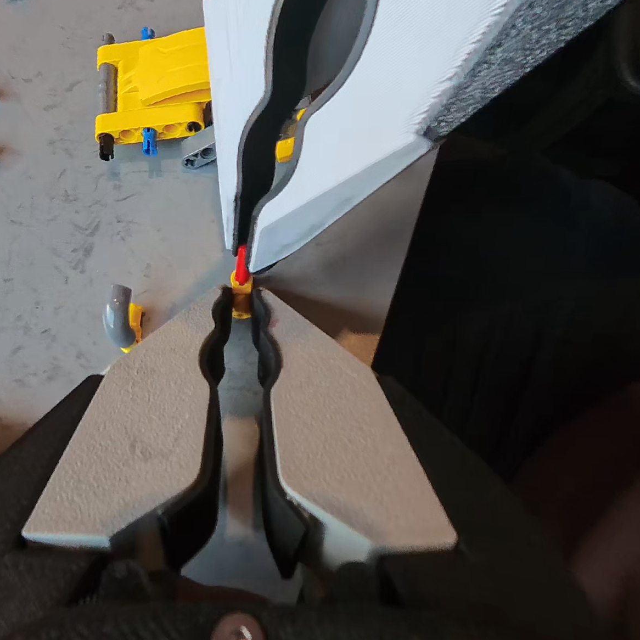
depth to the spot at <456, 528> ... 3 inches
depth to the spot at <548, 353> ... 10 inches
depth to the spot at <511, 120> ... 29 inches
